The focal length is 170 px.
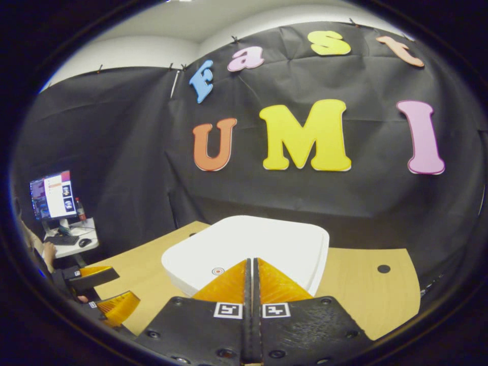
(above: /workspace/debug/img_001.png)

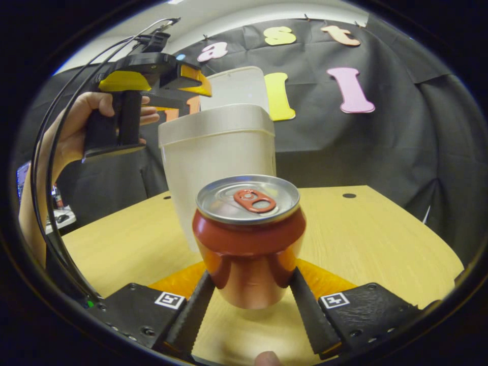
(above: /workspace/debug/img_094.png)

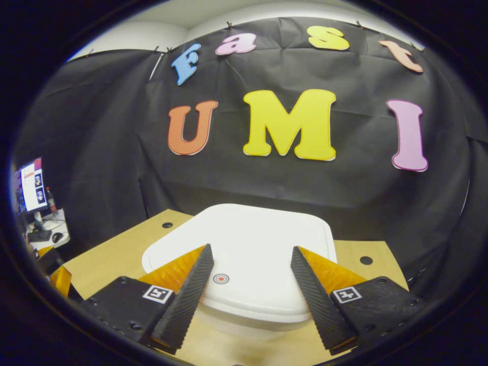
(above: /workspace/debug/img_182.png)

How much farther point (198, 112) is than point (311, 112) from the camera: 8 inches.
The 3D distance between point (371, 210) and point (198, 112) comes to 34 inches.
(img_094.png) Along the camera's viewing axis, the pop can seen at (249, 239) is 3 inches out.
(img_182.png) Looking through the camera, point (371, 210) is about 18 inches away.
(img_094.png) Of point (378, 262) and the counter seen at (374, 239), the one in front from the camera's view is point (378, 262).
